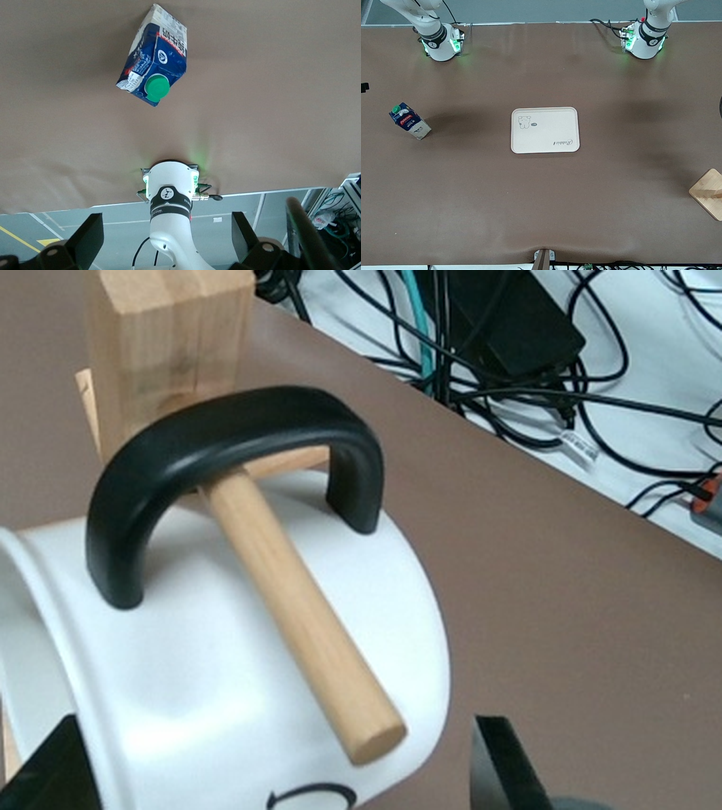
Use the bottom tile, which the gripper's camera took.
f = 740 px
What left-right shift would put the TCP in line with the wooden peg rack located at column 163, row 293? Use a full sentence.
The TCP must translate sideways to align with the wooden peg rack located at column 163, row 293, by 0.7 inches left.
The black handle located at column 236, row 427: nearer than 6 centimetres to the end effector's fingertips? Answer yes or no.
No
